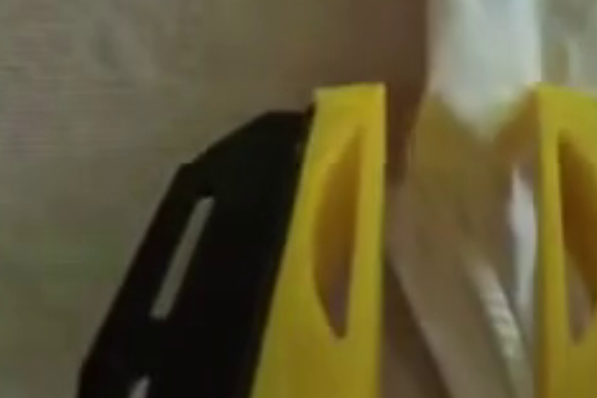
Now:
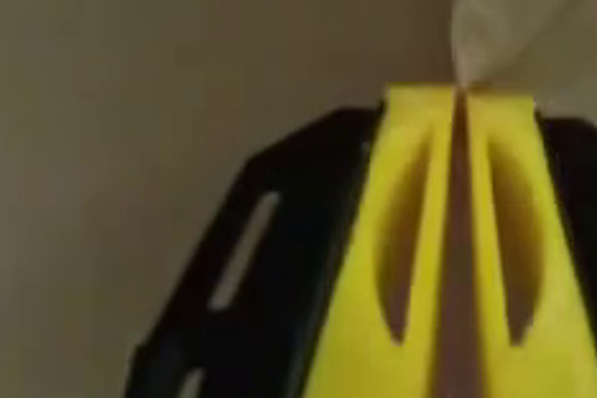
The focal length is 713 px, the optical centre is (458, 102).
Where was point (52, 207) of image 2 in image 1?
out of view
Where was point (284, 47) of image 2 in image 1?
out of view
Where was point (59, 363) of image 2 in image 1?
out of view
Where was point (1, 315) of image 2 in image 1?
out of view
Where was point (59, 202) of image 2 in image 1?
out of view
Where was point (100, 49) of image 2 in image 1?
out of view
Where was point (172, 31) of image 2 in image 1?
out of view
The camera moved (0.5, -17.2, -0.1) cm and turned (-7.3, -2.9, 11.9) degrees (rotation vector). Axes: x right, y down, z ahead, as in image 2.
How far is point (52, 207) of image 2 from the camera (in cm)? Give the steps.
In image 1: out of view, so can't triangulate
Depth by eye ≈ 16.3 cm
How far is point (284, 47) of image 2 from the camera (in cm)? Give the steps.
In image 1: out of view, so can't triangulate
Depth by eye ≈ 17.2 cm
